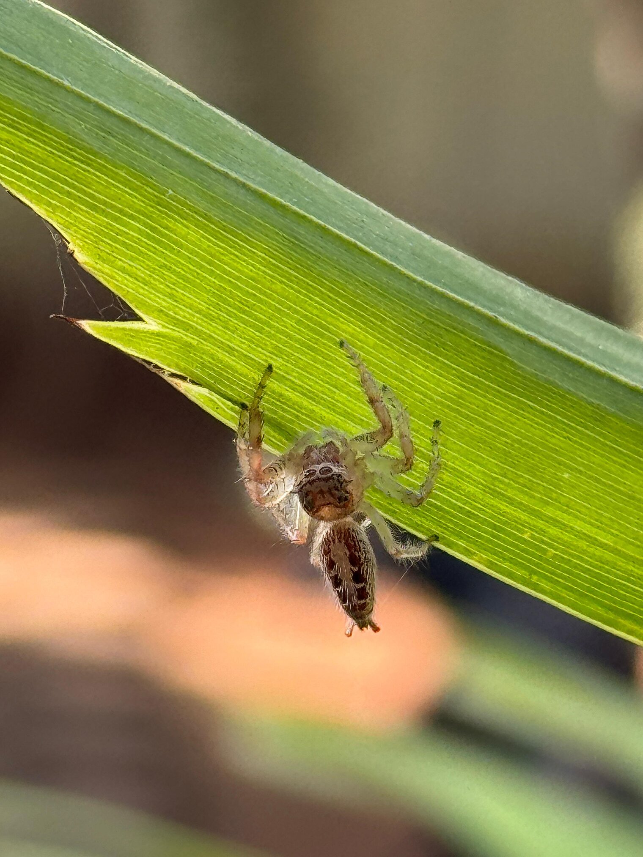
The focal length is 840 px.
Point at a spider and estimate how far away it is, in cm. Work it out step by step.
Position in the image: (337, 492)
Endpoints: (270, 366), (378, 628)
Apparent size = sqrt((378 - 270)^2 + (628 - 366)^2) = 283 px
Actual size: about 1.1 cm
Depth = focal length * actual size / apparent size = 840 * 1.1 / 283 = 3.3 cm
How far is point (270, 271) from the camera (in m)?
0.022
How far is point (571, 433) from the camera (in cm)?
2.3
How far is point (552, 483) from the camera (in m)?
0.024
